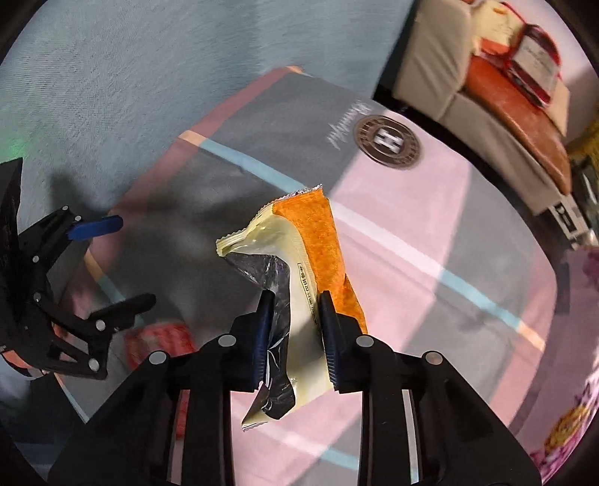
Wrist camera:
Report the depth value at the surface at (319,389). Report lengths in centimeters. ~10.1 cm
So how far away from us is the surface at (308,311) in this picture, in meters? ~0.108 m
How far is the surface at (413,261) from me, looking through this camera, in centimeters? ~19.5 cm
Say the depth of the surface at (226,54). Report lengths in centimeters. ~22.5 cm
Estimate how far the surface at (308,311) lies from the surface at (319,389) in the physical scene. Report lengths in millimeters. ~43 mm
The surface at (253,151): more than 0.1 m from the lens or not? yes
